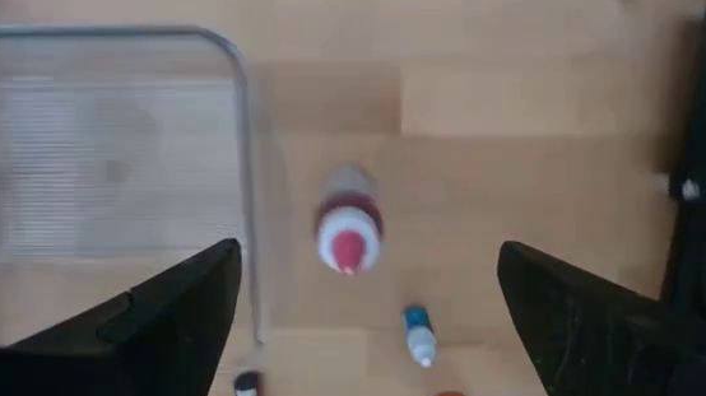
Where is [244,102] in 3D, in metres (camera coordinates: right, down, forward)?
(-0.069, -0.061, 0.258)

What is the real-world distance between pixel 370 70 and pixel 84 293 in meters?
0.259

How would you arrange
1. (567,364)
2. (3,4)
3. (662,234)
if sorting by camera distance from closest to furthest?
(567,364) < (3,4) < (662,234)

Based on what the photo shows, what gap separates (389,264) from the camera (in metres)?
0.293

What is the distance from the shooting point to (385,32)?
24.4cm

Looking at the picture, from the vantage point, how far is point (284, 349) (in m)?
0.311

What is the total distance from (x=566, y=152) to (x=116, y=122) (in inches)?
11.58

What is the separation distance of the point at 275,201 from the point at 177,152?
2.85 inches

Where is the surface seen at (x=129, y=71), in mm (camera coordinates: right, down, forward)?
(-140, -79, 249)

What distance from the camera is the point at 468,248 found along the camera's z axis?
0.291 metres

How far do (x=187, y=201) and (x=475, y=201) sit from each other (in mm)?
195

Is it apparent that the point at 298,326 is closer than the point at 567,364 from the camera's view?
No

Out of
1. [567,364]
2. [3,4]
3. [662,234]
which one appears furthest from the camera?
[662,234]

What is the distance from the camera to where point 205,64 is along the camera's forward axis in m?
0.248

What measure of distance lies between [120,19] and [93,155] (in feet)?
0.297

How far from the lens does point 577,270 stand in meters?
0.082

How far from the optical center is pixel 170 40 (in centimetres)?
24.3

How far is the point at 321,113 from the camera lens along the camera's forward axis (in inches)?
10.30

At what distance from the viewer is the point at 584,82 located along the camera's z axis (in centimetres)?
25.9

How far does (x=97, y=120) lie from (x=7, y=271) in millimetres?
139

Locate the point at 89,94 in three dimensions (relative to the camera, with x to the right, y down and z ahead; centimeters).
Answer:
(-16.9, -6.6, 25.5)

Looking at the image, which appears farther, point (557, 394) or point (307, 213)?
point (307, 213)

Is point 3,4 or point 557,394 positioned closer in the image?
point 557,394
